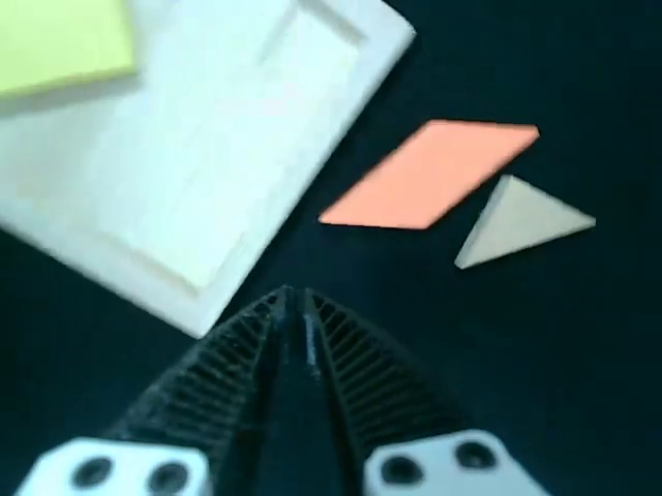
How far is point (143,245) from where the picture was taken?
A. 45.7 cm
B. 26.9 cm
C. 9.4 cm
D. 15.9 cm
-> D.
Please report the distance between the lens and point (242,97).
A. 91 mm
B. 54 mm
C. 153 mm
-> C.
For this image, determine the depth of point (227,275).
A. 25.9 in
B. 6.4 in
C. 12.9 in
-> B.
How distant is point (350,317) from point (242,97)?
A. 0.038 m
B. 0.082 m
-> B.
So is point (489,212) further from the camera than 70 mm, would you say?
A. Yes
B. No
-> A.
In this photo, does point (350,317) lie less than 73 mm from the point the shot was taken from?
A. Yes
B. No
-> B.
